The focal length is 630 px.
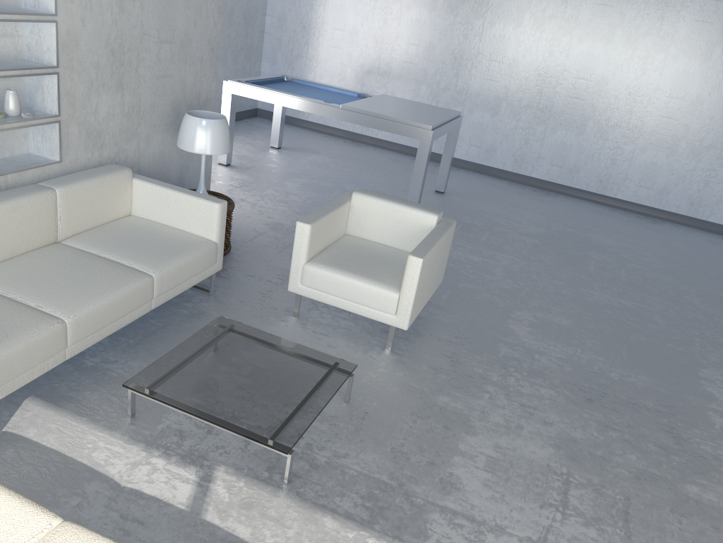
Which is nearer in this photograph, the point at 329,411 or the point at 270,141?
the point at 329,411

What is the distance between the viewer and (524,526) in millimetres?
2493

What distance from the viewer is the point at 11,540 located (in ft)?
5.36

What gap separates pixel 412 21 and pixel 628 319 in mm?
4633

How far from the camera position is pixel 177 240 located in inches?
138

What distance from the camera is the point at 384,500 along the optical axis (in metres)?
2.49

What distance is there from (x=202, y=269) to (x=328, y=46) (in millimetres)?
5243

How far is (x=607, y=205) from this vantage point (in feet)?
24.0

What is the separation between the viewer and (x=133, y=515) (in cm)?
223

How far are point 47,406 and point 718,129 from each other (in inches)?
270

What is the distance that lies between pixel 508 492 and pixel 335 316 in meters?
1.54

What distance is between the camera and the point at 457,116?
20.7ft

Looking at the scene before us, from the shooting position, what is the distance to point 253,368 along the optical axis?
2836 mm

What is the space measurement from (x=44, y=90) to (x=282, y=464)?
7.65 ft

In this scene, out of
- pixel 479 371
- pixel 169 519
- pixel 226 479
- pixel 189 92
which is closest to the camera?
pixel 169 519

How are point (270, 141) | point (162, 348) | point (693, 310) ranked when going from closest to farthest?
1. point (162, 348)
2. point (693, 310)
3. point (270, 141)

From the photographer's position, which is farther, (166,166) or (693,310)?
(693,310)

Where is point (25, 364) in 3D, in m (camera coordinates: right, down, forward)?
(-1.33, 0.37, 2.47)

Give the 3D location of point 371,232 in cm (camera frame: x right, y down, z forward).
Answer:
(7, -25, 399)

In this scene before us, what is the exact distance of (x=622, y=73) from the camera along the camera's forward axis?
683 cm

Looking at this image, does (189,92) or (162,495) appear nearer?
(162,495)

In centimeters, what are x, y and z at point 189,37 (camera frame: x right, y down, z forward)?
(-114, -155, 417)

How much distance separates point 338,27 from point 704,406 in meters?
6.11
